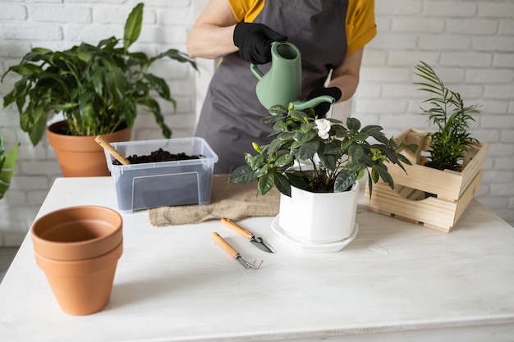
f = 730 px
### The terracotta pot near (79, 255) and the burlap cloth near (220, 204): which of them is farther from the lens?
The burlap cloth.

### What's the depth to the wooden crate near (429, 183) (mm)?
That's 1941 mm.

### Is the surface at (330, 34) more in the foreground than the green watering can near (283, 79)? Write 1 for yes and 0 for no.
0

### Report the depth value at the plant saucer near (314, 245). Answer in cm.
Depth: 180.8 cm.

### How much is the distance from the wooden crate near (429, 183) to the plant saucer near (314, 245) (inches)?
That's roughly 14.7 in.

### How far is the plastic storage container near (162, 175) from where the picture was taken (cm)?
I'd estimate 196.2 cm.

